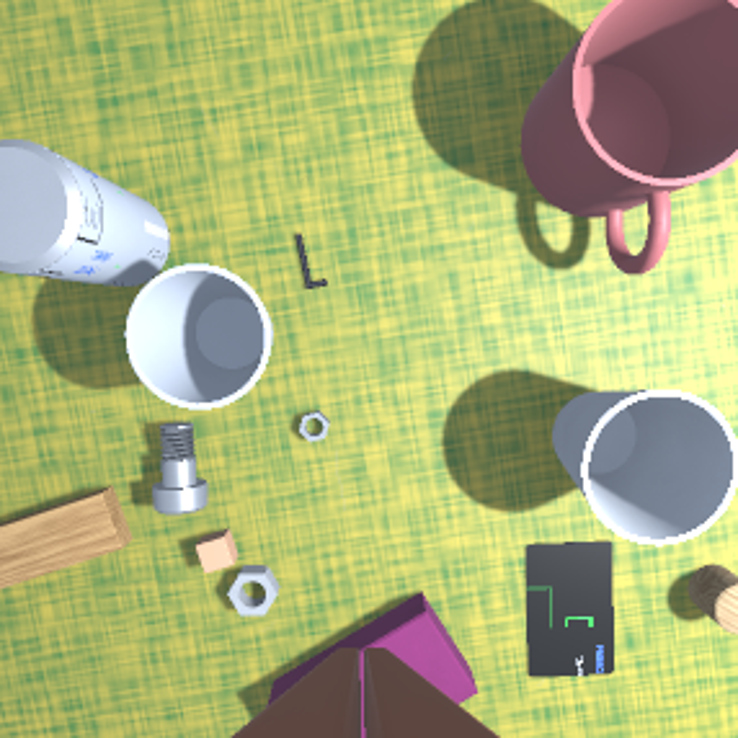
How much farther forward along the gripper's pointing direction is the cup at (648, 460) than the fingertips, in centimeters?
=> I'd say 25.9 cm.
Distance, please: fingertips to the cube at (218, 550). Give it in centimeters.
=> The cube at (218, 550) is 28.8 cm away.
By how much, and which way, is the can at (55, 218) off to the side of the gripper, in centimeters?
=> About 12.1 cm left.
Lateral offset, tool tip to the nut at (308, 434), in centimeters?
=> Best guess: 3.0 cm left.
Ignoring left-right and up-down, how far ahead of the fingers along the tool axis is the nut at (246, 599), in centimeters?
=> It's 28.0 cm.
